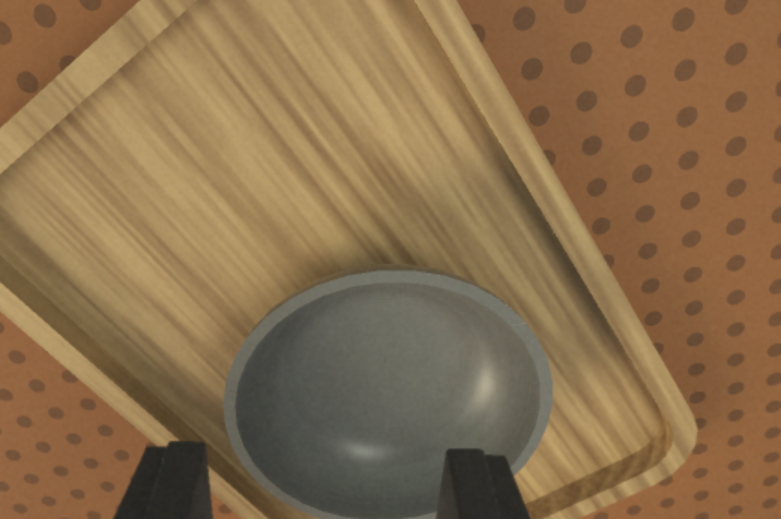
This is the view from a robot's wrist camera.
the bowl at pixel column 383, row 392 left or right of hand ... right
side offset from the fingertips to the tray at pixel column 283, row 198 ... left 12 millimeters
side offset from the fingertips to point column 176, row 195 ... left 38 millimeters
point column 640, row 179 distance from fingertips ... 117 millimeters
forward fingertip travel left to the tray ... 83 millimeters
